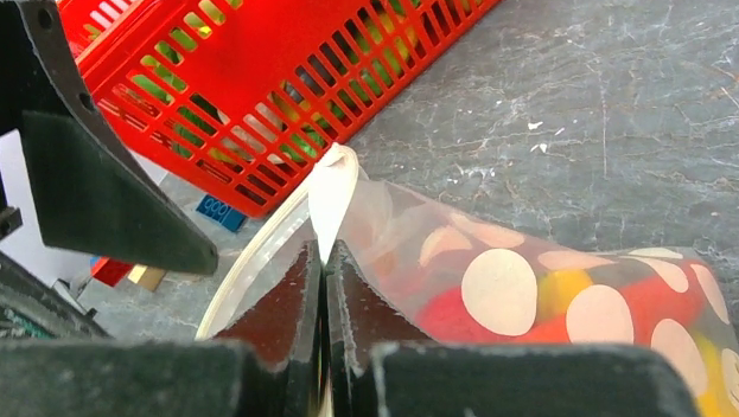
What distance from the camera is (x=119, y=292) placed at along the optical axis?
0.62 meters

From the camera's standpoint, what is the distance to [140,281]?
1.845ft

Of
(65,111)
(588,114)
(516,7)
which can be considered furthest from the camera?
(516,7)

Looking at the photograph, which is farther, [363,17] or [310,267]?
[363,17]

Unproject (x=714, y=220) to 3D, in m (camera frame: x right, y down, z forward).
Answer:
(0.200, 0.007, 0.313)

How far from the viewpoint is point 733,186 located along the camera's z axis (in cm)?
31.8

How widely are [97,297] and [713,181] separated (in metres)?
0.65

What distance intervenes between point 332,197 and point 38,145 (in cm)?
12.3

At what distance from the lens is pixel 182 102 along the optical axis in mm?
405

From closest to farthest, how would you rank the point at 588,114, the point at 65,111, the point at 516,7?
the point at 65,111 < the point at 588,114 < the point at 516,7

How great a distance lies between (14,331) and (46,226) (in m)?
0.07

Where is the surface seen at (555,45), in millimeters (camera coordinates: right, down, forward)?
(161, -142, 452)

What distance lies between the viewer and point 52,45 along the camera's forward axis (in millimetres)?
174

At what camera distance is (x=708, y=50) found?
1.227 feet

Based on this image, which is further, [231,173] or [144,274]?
[144,274]

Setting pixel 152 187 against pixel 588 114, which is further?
pixel 588 114

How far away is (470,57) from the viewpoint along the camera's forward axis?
0.50 meters

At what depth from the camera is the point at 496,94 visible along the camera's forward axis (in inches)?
18.04

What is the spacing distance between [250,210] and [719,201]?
38.2cm

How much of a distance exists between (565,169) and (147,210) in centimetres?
29.8

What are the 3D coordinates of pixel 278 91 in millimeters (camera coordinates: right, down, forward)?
(-81, -104, 447)

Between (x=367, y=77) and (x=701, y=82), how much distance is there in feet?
0.87

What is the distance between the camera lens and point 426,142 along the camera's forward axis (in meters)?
0.47
